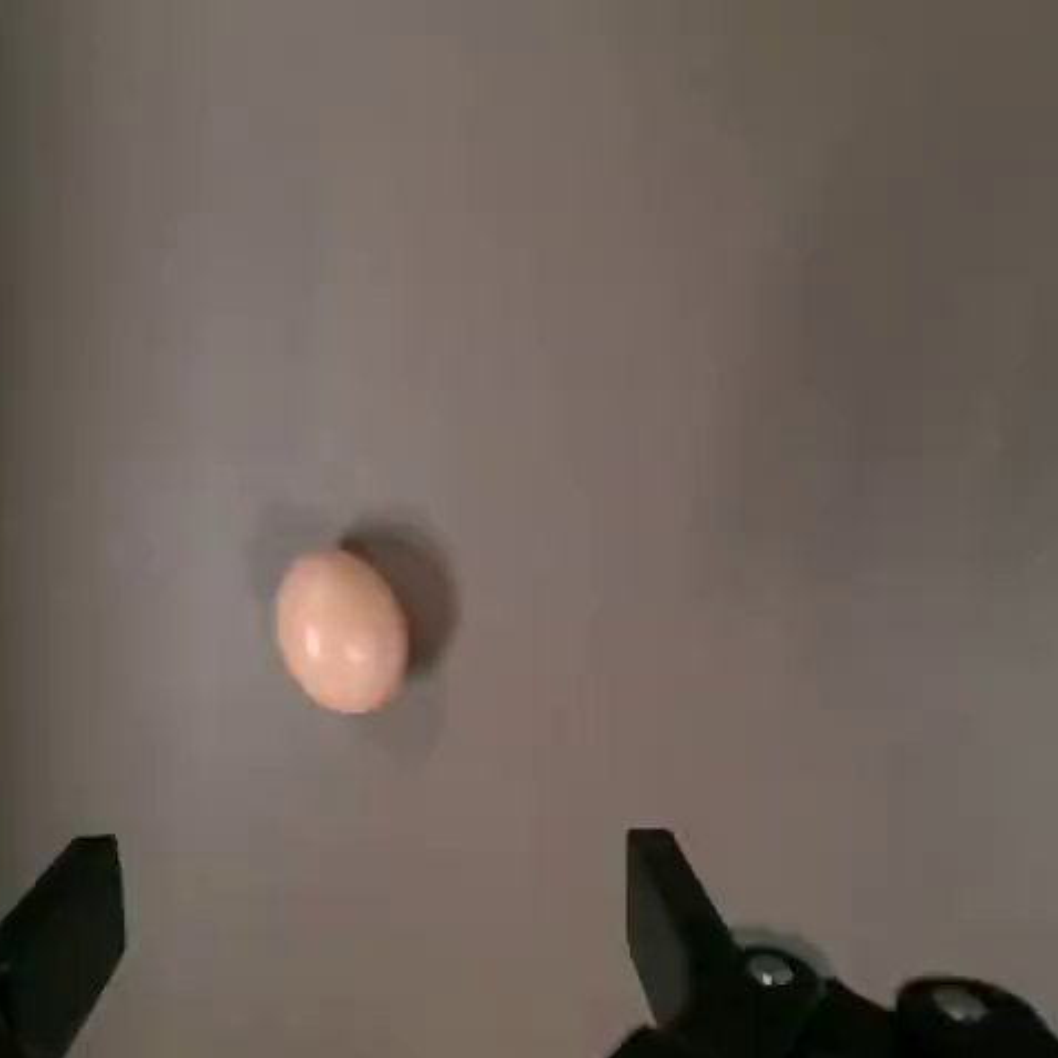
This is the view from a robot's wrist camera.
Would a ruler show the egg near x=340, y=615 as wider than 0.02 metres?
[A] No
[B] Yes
B
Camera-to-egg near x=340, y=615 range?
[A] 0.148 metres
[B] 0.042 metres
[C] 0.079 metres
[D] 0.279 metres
D
